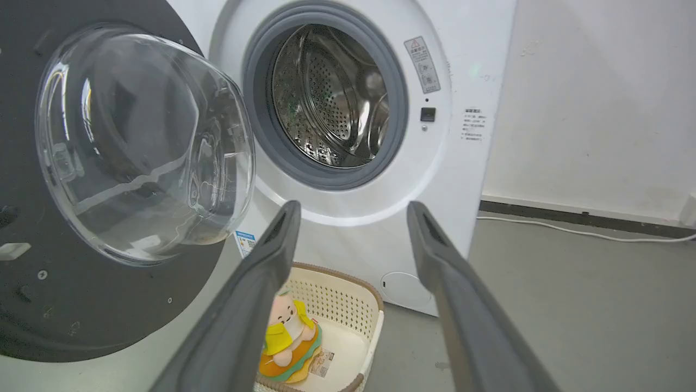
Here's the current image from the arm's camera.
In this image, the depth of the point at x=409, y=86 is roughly 16.3 inches.
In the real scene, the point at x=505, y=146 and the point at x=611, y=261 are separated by 17.5 inches, point to point.
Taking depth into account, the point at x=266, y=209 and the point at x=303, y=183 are 5.3 inches apart.
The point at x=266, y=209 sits 25.8 inches from the camera.
